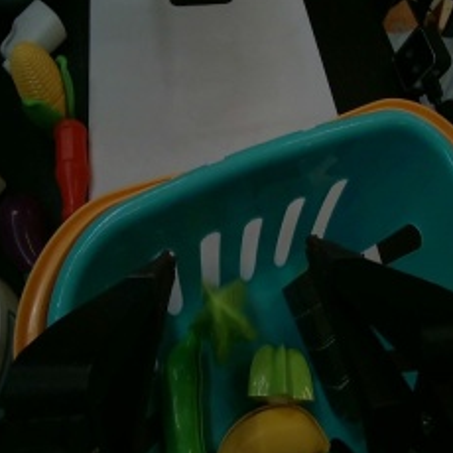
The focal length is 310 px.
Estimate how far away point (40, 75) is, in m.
0.268
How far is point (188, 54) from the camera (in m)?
0.377
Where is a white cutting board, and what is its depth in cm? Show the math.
Pixel: (174, 89)
Edge pixels: (90, 90), (307, 26)
Span in the image = sqrt((307 - 90)^2 + (90 - 26)^2) = 226 px
True span: about 28.1 cm
Depth = focal length * true span / span in the image = 310 * 28.1 / 226 = 38.5 cm
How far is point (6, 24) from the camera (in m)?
0.363
